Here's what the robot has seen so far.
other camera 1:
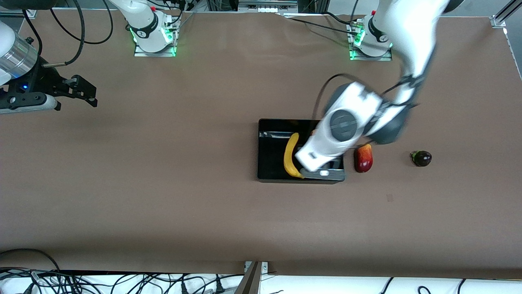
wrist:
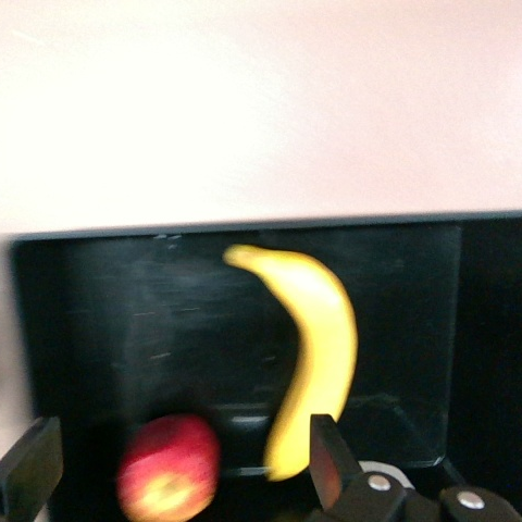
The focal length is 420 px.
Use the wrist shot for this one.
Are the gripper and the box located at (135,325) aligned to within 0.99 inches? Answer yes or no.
no
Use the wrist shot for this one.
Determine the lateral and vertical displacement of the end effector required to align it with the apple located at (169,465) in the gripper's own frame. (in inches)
left 1 inch, then down 4 inches
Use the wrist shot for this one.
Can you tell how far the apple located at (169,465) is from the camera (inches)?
12 inches
